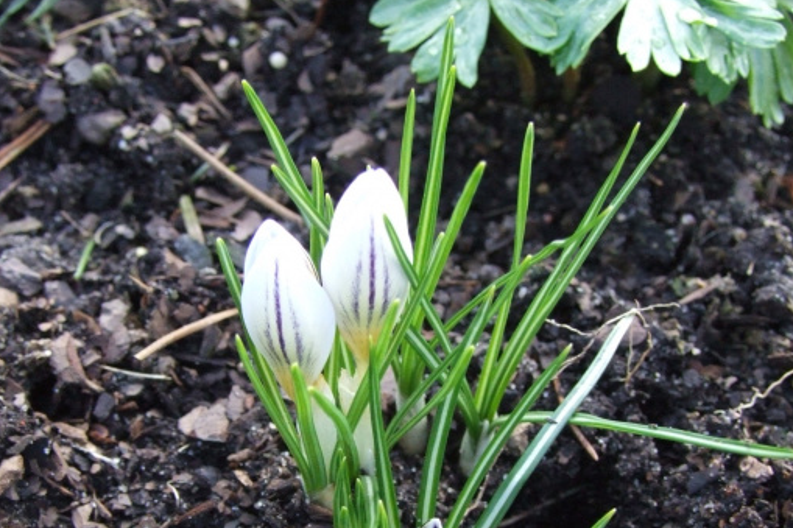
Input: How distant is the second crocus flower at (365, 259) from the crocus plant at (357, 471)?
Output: 4.6 centimetres
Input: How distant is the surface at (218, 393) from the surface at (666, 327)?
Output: 10.6 centimetres
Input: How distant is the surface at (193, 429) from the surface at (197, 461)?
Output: 0.8 centimetres
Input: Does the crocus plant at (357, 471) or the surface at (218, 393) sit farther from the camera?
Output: the surface at (218, 393)
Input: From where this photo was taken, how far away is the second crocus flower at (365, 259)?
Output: 27.1 centimetres
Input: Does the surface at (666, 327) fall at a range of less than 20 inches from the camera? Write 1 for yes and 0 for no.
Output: 1
